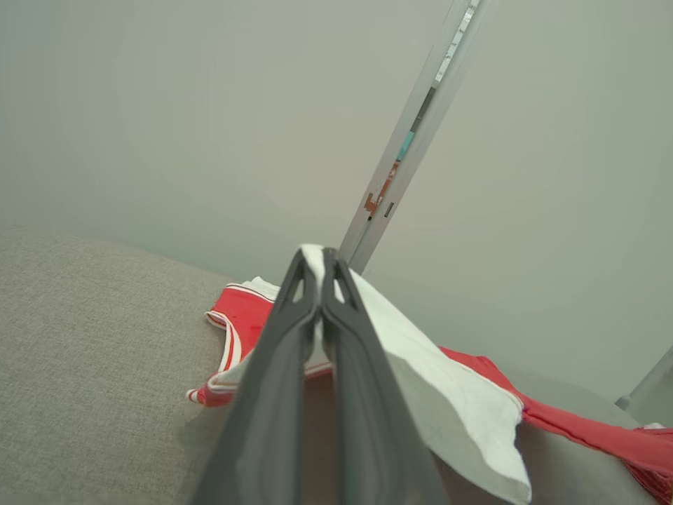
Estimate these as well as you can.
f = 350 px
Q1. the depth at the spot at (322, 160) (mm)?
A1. Somewhere near 687 mm.

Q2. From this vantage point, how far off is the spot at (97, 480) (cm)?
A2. Maybe 18.6 cm.

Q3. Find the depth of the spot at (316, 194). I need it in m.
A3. 0.712 m, roughly.

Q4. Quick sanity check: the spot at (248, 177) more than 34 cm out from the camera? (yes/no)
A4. Yes.

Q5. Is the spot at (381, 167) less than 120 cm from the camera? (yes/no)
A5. Yes.

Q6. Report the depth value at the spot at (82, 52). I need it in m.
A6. I'd say 0.547 m.

